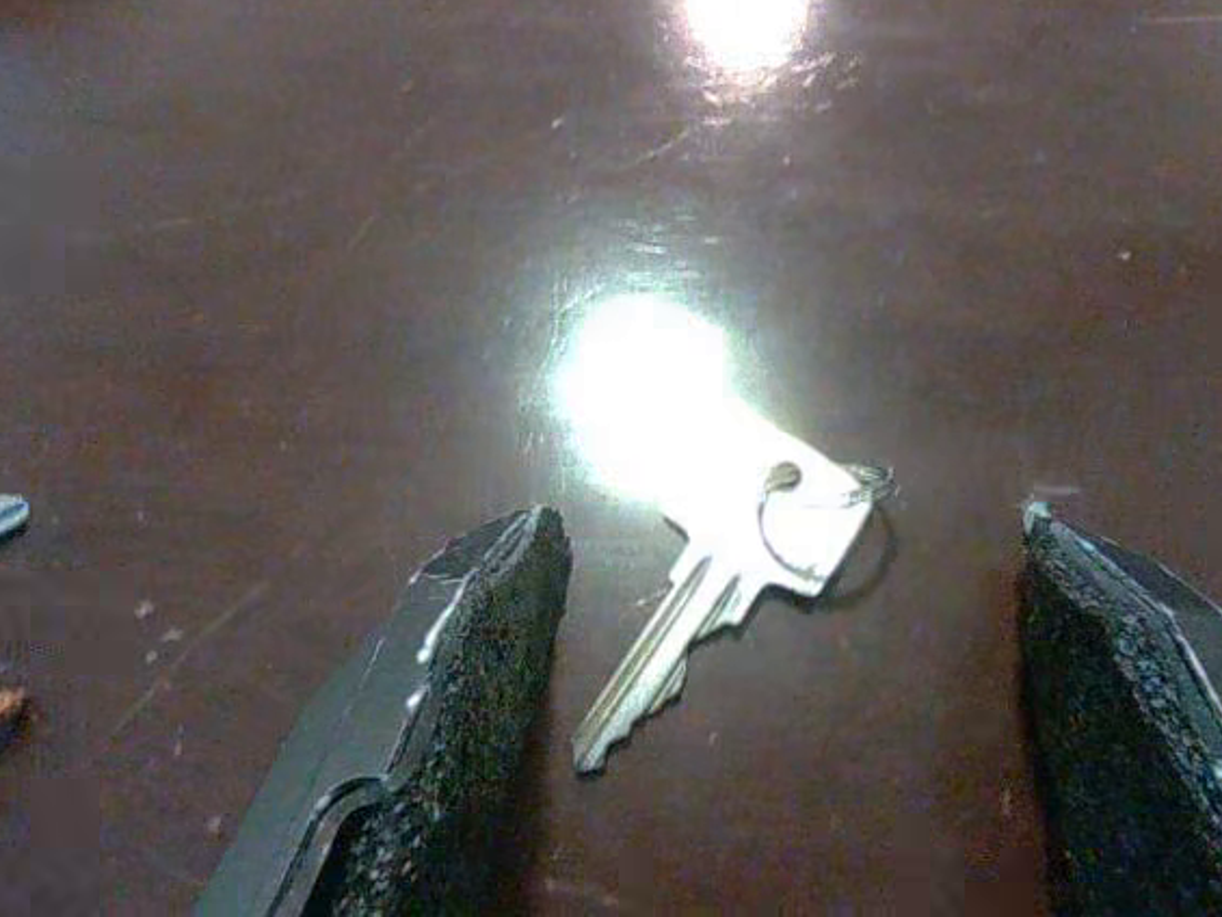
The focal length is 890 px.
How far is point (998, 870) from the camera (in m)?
0.095
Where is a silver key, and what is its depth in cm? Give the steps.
Position in the image: (727, 515)
Opposite edges: (600, 767), (808, 445)
Apparent span = √((808 - 600)² + (767 - 445)²) = 383 px
Physical span ≈ 5.0 cm
Distance from the camera = focal length × physical span / apparent span = 890 × 5.0 / 383 = 11.6 cm
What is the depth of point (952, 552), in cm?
11.4
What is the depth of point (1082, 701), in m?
0.086
